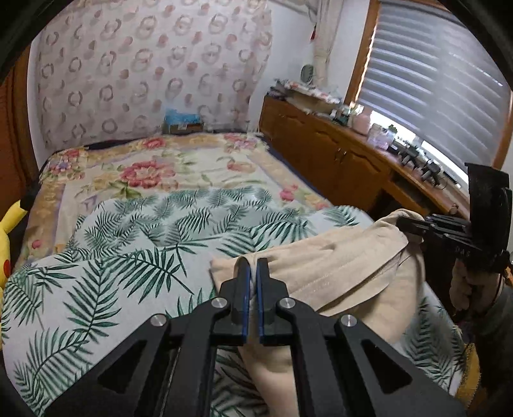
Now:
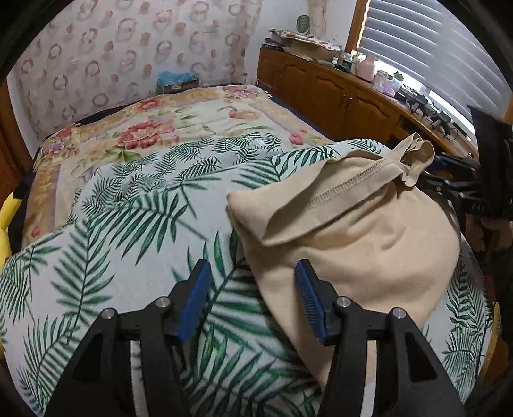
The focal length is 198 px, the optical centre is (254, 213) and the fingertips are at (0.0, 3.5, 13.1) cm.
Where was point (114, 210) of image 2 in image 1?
[122, 257]
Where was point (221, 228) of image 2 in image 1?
[204, 285]
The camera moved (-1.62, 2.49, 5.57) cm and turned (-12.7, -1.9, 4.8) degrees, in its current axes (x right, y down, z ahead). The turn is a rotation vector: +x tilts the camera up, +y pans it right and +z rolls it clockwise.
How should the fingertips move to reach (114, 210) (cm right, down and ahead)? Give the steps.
In image 1: (122, 257)
Lens distortion: noticeable, but triangulation still works here
Without the rotation = (122, 257) rotated by (12.7, 1.9, -4.8) degrees = (137, 222)
Disparity in x = 137 − 114 = 23 px
Pixels from centre = 137 − 254 = -117 px
Depth = (focal length × move right − pixels from centre × move ahead) ÷ disparity = (198 × (-1.62) − (-117) × 5.57) ÷ 23 = (-320.76 − (-651.69)) ÷ 23 = 330.93 ÷ 23 = 14.4 cm
Right of the camera ≈ -12.6 cm
Down from the camera ≈ -0.3 cm
Offset = (right, down, depth) − fingertips = (-12.6, -0.3, 14.4) − (0.0, 3.5, 13.1) = (-12.6, -3.8, 1.3) cm
Between the fingers? no
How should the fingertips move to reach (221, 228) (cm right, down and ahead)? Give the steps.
In image 1: (204, 285)
Lens distortion: too large to triangulate
Estimated depth ≈ 15.9 cm
Right of the camera = (x − centre x) × depth ÷ focal length = (221 − 254) × 15.9 ÷ 198 = -2.7 cm
Down from the camera = (y − centre y) × depth ÷ focal length = (228 − 213) × 15.9 ÷ 198 = 1.2 cm
Offset = (right, down, depth) − fingertips = (-2.7, 1.2, 15.9) − (0.0, 3.5, 13.1) = (-2.7, -2.3, 2.8) cm
Between the fingers? no
